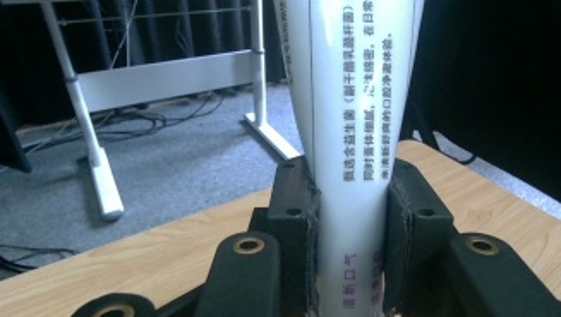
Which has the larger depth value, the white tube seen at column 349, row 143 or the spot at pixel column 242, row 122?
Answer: the spot at pixel column 242, row 122
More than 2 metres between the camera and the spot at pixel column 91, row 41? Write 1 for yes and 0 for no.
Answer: 0
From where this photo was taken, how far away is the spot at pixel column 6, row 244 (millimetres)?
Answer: around 1256 millimetres
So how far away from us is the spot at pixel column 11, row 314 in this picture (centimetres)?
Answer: around 33.4 centimetres
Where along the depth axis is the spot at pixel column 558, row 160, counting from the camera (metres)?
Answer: around 1.079 metres
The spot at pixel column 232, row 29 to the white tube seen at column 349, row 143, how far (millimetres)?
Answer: around 2005 millimetres
